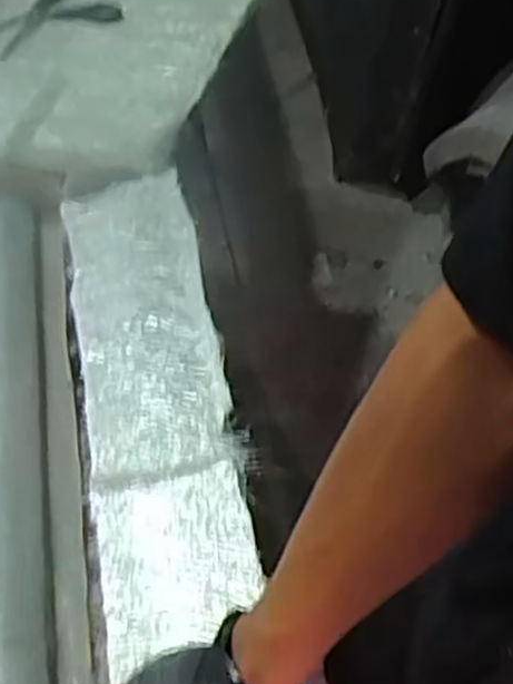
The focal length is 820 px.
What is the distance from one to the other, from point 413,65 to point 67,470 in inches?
51.89

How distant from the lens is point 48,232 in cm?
90.2

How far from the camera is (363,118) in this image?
1910 mm

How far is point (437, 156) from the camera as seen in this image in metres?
1.660

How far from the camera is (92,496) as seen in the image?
2.103ft

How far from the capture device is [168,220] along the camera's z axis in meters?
0.874

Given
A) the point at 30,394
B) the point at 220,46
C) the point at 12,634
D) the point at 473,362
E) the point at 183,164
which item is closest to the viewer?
the point at 473,362

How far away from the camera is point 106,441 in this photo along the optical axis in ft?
2.223

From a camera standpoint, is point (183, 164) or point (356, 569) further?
point (183, 164)

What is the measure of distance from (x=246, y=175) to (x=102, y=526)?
1.394 metres

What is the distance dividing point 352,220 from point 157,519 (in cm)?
140.9

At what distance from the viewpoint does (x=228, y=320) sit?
1922 millimetres

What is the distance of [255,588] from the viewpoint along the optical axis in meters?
0.576

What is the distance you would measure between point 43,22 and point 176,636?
0.843 metres

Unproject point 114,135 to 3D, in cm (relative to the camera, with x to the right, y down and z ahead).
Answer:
(-15.2, -22.0, 91.7)

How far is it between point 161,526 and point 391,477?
29.3 cm

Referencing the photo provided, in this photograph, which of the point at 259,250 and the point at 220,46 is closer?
the point at 220,46

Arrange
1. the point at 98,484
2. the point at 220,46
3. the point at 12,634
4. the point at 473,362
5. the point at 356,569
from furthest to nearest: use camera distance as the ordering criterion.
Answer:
the point at 220,46 → the point at 98,484 → the point at 12,634 → the point at 356,569 → the point at 473,362

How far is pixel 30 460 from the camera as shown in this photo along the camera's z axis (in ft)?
2.205

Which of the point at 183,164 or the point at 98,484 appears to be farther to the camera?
the point at 183,164

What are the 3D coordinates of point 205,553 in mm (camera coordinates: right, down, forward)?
(-38, 156, 599)

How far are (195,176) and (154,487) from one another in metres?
1.289

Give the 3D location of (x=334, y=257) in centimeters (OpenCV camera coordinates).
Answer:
(18.2, -19.2, 190.5)
